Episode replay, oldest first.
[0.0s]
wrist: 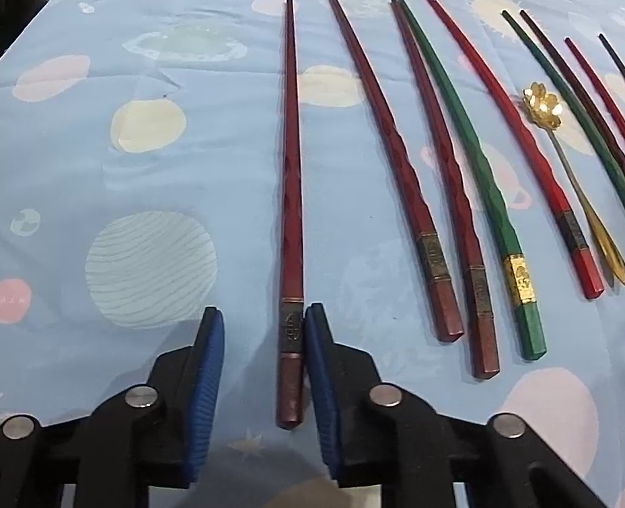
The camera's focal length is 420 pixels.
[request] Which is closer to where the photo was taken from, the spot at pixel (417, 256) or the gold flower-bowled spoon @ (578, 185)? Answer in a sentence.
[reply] Comparing how far the spot at pixel (417, 256) and the gold flower-bowled spoon @ (578, 185) are from the camera, the nearer is the spot at pixel (417, 256).
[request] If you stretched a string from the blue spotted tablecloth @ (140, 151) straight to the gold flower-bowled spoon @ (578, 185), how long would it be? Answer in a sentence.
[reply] distance from the blue spotted tablecloth @ (140, 151) to the gold flower-bowled spoon @ (578, 185) is roughly 20.6 centimeters
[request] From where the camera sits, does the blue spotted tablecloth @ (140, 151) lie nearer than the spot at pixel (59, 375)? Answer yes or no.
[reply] no
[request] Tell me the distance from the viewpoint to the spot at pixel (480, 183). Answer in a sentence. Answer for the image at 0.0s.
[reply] The camera is separated from the spot at pixel (480, 183) by 16.5 centimeters.
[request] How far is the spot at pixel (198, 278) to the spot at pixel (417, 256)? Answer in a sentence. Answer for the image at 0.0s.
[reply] The segment joining the spot at pixel (198, 278) and the spot at pixel (417, 256) has a length of 7.8 centimeters.
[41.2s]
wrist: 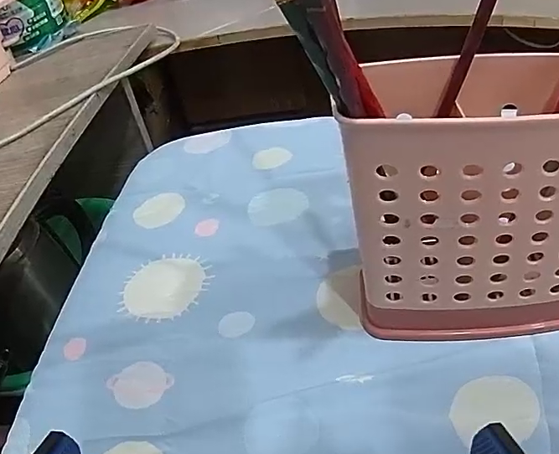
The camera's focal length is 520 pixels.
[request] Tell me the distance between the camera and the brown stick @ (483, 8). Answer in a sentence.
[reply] In this image, the depth of the brown stick @ (483, 8) is roughly 22.0 centimeters.
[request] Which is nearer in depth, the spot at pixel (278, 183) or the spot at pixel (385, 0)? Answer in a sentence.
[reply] The nearer to the camera, of the spot at pixel (278, 183) and the spot at pixel (385, 0), is the spot at pixel (278, 183).
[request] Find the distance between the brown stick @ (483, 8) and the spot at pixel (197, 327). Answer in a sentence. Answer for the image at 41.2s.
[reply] The direct distance between the brown stick @ (483, 8) and the spot at pixel (197, 327) works out to 25.4 centimeters.
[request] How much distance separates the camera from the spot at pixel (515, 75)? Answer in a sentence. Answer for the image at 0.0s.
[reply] The distance between the lens and the spot at pixel (515, 75) is 21.2 centimeters.
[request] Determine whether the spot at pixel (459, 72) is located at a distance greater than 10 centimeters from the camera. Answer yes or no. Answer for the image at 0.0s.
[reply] yes
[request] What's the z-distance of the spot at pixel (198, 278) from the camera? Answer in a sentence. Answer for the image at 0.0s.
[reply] Seen from the camera, the spot at pixel (198, 278) lies at a depth of 13.6 centimeters.
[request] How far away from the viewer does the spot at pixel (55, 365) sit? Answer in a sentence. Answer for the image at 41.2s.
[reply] The spot at pixel (55, 365) appears at a camera distance of 32.6 centimeters.
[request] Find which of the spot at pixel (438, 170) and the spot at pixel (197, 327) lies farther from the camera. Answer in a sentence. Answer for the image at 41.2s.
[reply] Between the spot at pixel (438, 170) and the spot at pixel (197, 327), the one lying at greater depth is the spot at pixel (197, 327).
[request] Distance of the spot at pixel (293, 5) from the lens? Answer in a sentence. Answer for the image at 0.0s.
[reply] The depth of the spot at pixel (293, 5) is 22.7 centimeters.
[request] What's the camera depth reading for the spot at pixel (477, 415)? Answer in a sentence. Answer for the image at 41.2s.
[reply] Seen from the camera, the spot at pixel (477, 415) lies at a depth of 24.6 centimeters.
